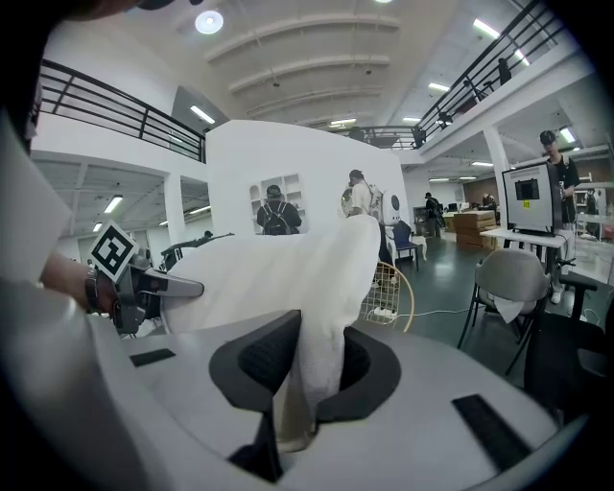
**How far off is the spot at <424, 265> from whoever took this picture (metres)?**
Roughly 2.14 m.

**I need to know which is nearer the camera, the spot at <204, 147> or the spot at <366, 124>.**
The spot at <204, 147>.

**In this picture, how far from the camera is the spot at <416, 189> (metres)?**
Roughly 4.50 m.

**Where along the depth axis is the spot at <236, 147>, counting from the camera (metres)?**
Roughly 2.57 m.

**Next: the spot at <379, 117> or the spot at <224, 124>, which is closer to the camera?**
The spot at <224, 124>.

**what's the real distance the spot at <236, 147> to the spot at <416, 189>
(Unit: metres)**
Roughly 5.87 m.

